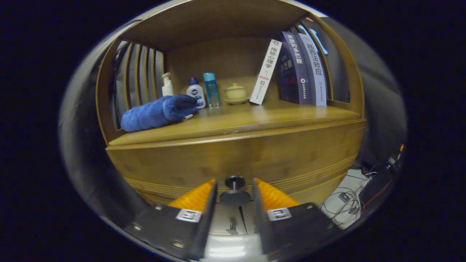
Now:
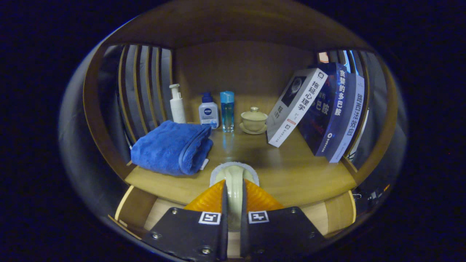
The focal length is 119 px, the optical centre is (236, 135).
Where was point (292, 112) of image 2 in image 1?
[262, 70]
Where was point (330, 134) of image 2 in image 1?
[302, 80]
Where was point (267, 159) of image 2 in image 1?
[251, 108]
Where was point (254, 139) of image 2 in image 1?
[238, 105]
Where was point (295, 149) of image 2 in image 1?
[279, 104]
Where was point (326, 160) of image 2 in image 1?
[313, 105]
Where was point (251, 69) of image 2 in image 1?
[228, 58]
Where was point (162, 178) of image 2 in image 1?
[147, 131]
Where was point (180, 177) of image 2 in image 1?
[165, 125]
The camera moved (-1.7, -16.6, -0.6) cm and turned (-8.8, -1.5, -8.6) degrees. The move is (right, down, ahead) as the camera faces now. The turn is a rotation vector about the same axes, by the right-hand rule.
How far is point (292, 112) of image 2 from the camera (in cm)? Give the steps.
Same point in image 1: (262, 70)
Lens distortion: too large to triangulate
Depth ≈ 24.1 cm
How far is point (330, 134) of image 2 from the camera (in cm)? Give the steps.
Same point in image 1: (302, 80)
Lens distortion: too large to triangulate
Depth ≈ 21.2 cm
